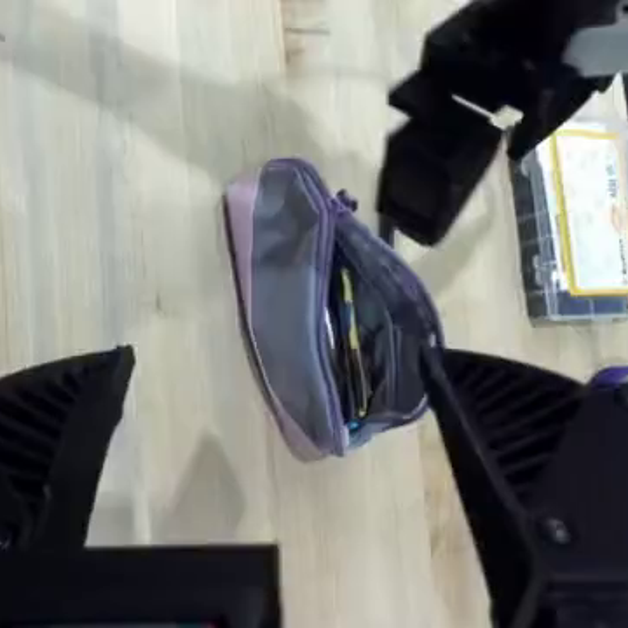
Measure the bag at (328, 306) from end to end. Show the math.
Real size ≈ 21.4 cm
Edge pixels: (263, 166), (386, 430)
Size in the image = sqrt((386 - 263)^2 + (430 - 166)^2) = 291 px
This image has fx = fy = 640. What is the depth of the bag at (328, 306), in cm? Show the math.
Depth = focal length * real size / size in the image = 640 * 21.4 / 291 = 47.1 cm
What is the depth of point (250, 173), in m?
0.507
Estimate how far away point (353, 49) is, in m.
0.564
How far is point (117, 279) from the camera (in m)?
0.457
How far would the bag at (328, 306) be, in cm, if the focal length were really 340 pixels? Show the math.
Depth = focal length * real size / size in the image = 340 * 21.4 / 291 = 25.0 cm
